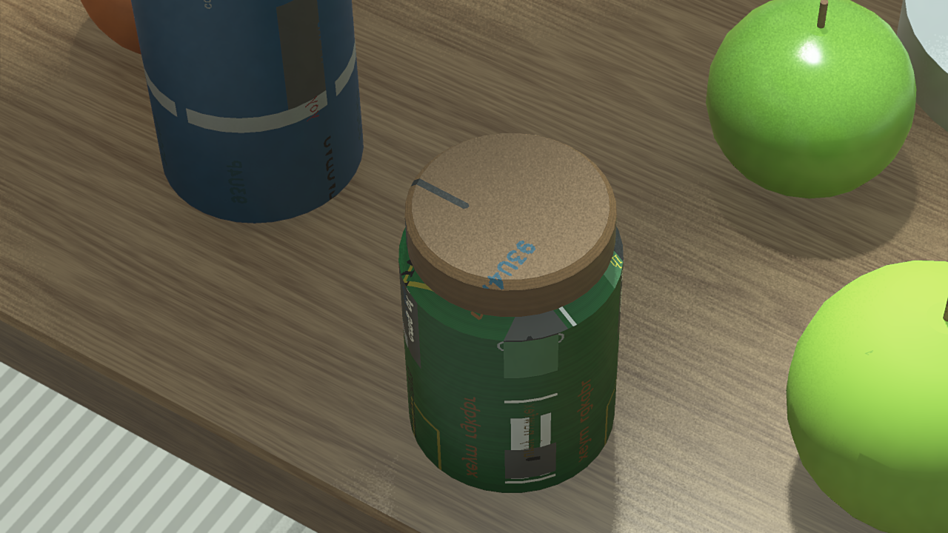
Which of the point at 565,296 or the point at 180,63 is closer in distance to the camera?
the point at 565,296

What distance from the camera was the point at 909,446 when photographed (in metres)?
0.558

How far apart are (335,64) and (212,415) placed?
11.5cm

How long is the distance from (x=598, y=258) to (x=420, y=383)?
0.073m

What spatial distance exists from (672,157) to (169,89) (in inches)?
6.81

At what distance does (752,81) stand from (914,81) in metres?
0.056

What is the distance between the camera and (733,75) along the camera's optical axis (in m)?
0.663

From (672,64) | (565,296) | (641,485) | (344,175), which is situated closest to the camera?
(565,296)

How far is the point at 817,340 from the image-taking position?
58.2 cm

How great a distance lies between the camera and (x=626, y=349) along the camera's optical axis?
0.654 m

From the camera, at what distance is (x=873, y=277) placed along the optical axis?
0.587 meters

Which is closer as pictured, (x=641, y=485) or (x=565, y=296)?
(x=565, y=296)

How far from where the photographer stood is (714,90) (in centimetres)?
67.3

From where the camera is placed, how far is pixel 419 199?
56.4cm

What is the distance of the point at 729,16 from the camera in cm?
75.2

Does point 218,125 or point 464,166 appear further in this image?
point 218,125

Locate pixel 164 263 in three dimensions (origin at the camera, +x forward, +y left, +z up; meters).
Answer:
(0.680, 0.101, 0.001)

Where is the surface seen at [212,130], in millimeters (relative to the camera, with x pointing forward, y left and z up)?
(652, 82, 42)

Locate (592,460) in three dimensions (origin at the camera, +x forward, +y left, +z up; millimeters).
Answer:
(619, -35, -58)

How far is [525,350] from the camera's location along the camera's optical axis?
1.842 feet

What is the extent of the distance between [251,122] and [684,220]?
147mm

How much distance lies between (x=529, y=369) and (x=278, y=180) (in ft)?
0.457

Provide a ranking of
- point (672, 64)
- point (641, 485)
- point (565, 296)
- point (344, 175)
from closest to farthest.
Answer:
1. point (565, 296)
2. point (641, 485)
3. point (344, 175)
4. point (672, 64)
